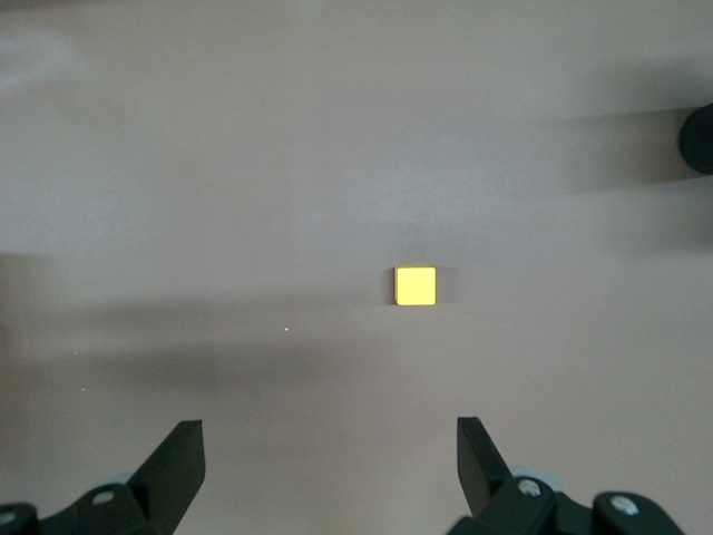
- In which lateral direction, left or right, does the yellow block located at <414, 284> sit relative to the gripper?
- The yellow block located at <414, 284> lies to the gripper's right.
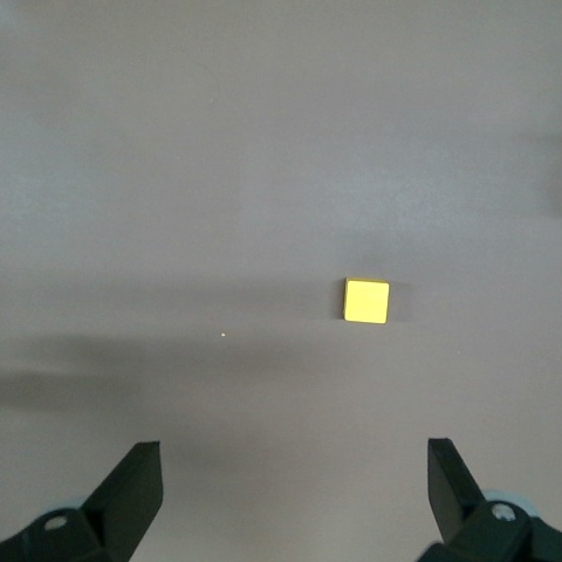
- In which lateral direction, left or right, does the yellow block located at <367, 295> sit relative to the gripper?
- The yellow block located at <367, 295> lies to the gripper's right.
